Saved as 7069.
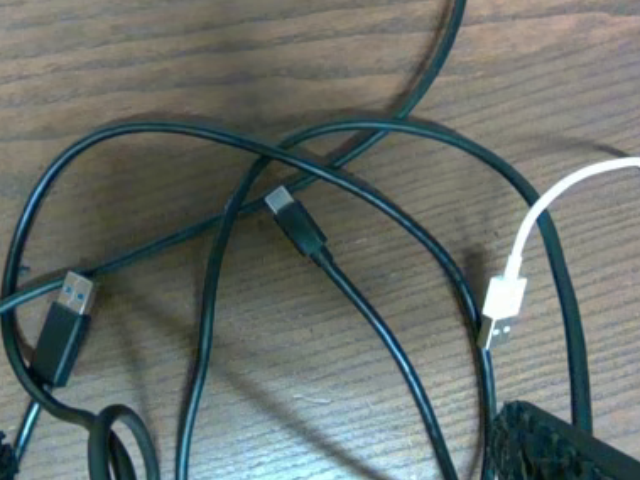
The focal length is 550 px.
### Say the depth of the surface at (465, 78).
228 mm

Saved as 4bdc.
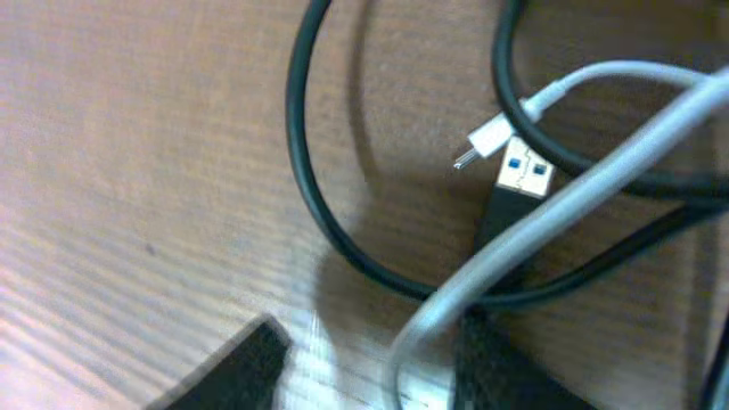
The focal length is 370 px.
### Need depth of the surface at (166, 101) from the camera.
126 mm

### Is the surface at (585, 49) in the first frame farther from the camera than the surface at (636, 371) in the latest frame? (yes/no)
yes

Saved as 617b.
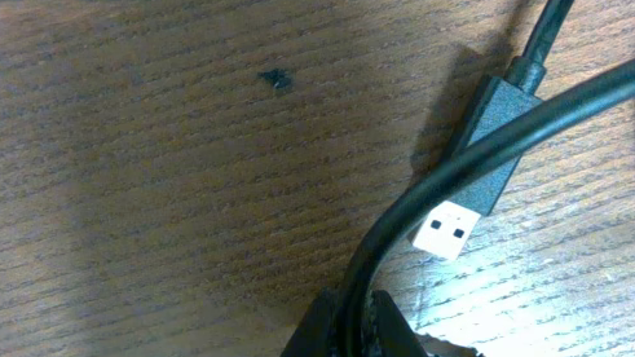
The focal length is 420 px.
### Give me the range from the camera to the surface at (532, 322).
98 mm

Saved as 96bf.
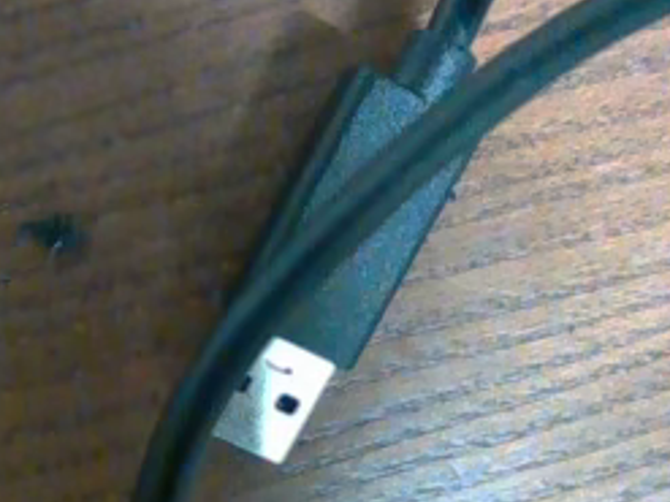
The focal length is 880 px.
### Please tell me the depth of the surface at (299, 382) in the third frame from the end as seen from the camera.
116 mm

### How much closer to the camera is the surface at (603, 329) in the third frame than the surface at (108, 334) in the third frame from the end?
37 mm

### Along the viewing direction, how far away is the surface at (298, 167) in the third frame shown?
92 mm

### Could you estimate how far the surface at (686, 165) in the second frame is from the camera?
87 mm

